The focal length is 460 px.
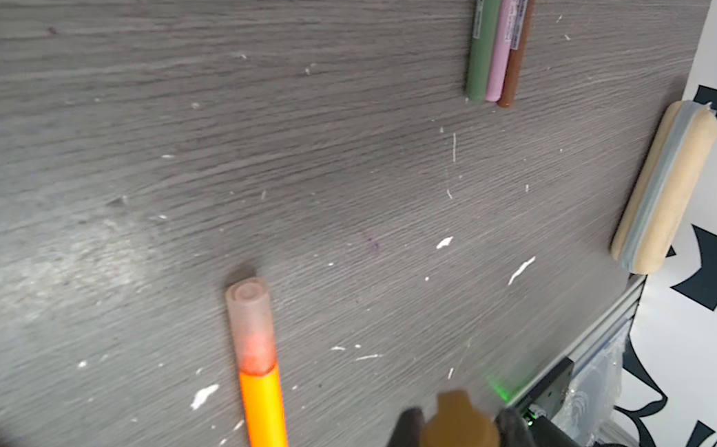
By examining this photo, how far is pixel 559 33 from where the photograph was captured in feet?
0.851

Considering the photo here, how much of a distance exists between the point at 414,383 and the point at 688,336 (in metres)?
0.500

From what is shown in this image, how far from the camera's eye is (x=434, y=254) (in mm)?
271

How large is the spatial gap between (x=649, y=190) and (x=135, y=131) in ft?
1.482

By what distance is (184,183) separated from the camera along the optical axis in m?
0.168

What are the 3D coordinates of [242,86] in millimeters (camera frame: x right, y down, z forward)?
(-38, -44, 165)

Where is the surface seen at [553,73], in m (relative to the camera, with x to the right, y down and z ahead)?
(0.126, -0.091, 0.272)

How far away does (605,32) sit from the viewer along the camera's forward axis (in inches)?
11.49

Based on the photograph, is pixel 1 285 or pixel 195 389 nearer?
pixel 1 285

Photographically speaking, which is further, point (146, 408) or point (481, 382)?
point (481, 382)

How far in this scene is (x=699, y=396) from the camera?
59.4cm

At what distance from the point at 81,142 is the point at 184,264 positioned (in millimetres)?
51

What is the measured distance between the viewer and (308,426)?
262mm

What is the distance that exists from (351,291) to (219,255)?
7.4 cm

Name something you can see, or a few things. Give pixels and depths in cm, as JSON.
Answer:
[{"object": "orange pen", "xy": [264, 408], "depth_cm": 21.6}, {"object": "beige rounded block", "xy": [664, 188], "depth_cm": 41.3}]

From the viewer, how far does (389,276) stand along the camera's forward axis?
25.4 cm

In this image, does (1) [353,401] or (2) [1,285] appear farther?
(1) [353,401]

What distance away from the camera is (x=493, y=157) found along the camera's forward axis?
26.9cm
